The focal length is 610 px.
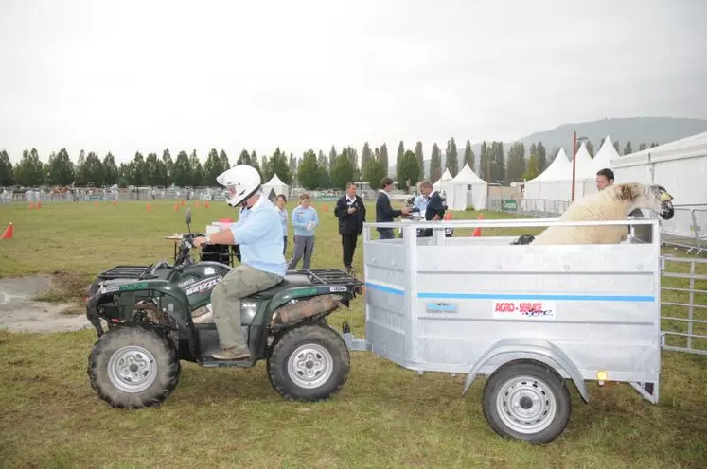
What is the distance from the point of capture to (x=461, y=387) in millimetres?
6145

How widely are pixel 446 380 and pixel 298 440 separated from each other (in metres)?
2.15

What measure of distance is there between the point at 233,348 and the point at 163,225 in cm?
2548

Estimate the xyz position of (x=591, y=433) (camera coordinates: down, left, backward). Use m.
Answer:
(1.60, -1.91, -4.86)

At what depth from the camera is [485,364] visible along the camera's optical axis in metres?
4.64

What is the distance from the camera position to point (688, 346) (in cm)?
709

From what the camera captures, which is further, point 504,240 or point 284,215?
point 284,215

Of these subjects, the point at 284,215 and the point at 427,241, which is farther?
the point at 284,215

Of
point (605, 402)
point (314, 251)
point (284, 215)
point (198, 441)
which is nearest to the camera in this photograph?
point (198, 441)

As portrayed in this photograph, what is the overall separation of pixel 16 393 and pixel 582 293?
17.2ft

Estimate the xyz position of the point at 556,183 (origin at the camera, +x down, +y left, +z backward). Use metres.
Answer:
(-3.34, -13.43, -39.94)

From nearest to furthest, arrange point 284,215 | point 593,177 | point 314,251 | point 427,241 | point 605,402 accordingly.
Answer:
point 605,402 → point 427,241 → point 284,215 → point 314,251 → point 593,177

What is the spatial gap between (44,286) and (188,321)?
7.92 m

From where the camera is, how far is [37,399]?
225 inches

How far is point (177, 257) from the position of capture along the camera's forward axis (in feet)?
20.6

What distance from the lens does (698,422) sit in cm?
513

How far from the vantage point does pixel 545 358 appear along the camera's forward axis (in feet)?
14.7

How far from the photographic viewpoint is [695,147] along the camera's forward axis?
17.4 metres

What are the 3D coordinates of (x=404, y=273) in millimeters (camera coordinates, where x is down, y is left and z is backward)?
(323, -420, -4973)

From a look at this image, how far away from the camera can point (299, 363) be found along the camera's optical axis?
5562 millimetres

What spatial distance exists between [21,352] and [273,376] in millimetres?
3743

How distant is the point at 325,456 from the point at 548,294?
206 cm

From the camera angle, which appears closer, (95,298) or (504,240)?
(95,298)
